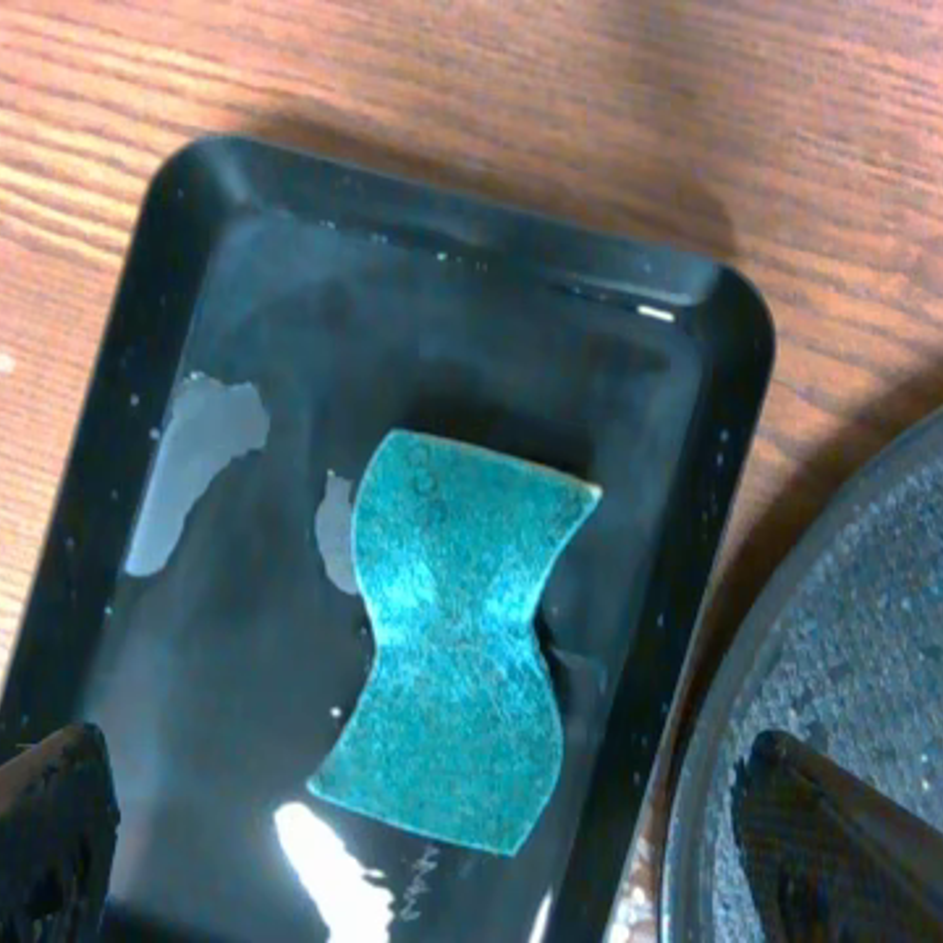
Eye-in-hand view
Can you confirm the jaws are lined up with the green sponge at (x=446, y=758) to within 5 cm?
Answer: No
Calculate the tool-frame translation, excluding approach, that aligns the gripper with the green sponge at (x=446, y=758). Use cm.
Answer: Right: 0.7 cm, then down: 11.2 cm
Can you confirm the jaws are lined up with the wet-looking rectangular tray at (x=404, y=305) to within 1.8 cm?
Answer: Yes
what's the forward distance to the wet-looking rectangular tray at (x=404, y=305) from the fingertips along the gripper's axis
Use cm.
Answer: 20.8 cm
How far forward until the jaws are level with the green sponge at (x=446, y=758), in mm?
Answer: 116 mm
